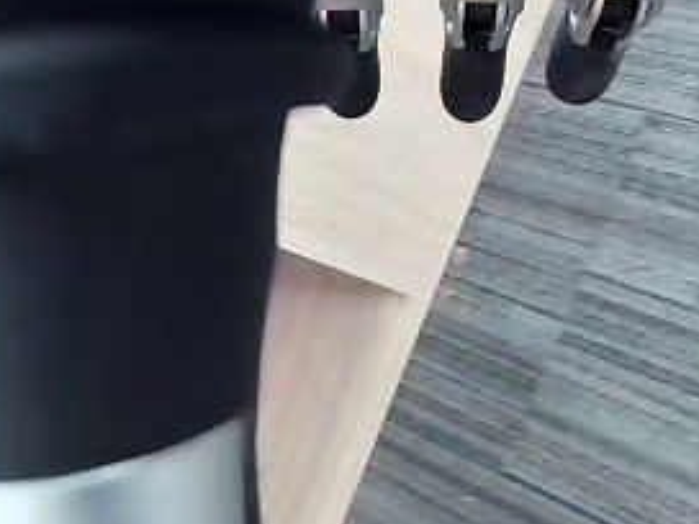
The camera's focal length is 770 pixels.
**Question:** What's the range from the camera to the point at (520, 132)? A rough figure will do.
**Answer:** It's 68 centimeters away.

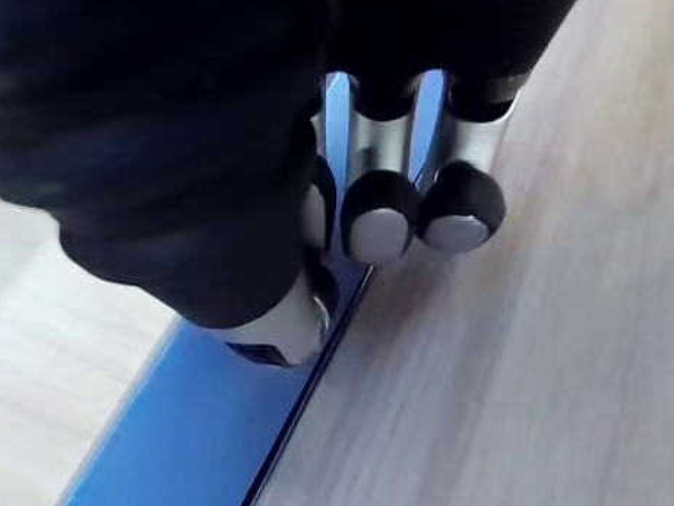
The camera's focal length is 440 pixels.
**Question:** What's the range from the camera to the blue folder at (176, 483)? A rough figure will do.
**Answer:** It's 13 centimeters away.

